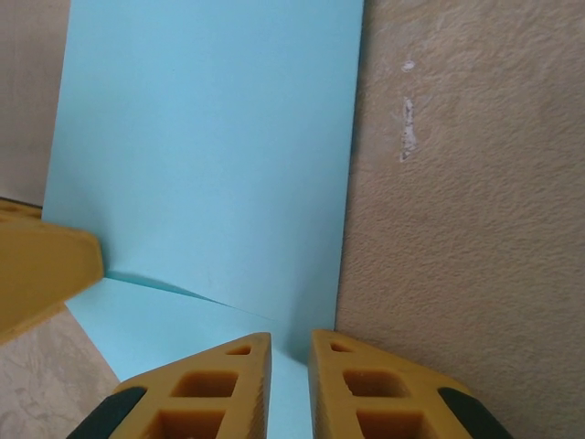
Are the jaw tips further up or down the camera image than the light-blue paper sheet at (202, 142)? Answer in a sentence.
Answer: The jaw tips are further down in the camera image.
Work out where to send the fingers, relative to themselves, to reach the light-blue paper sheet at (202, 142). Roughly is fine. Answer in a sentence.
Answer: Expressed in the hand's own frame, the displacement to the light-blue paper sheet at (202, 142) is 3 cm to the left, 5 cm up and 3 cm forward.
